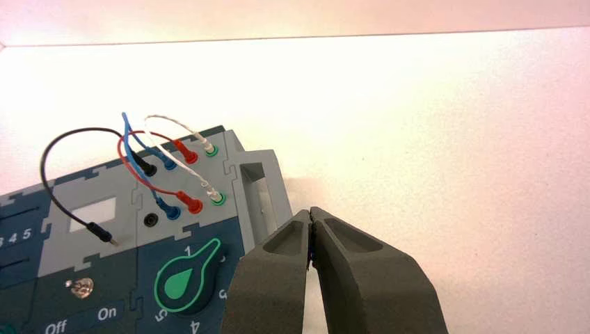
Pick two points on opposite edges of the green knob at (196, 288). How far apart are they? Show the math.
Real size ~ 4.3 cm
Opposite edges: (180, 256), (205, 306)
Size in the image = sqrt((205 - 180)**2 + (306 - 256)**2) = 56 px
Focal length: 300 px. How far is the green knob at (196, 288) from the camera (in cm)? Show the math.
Depth = focal length * real size / size in the image = 300 * 4.3 / 56 = 23.0 cm
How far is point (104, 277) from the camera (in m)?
0.261
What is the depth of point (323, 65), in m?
0.457
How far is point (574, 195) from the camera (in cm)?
30.7
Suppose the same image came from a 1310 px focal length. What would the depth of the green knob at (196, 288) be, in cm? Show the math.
Depth = focal length * real size / size in the image = 1310 * 4.3 / 56 = 100.6 cm
